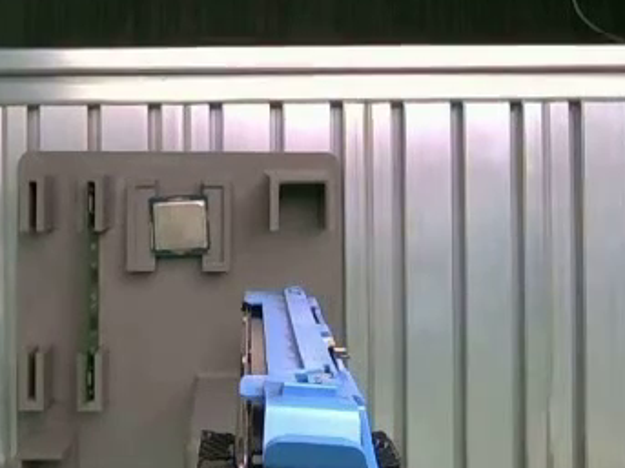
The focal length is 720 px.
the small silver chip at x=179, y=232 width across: 3.4 cm
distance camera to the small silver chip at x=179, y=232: 45.1 cm
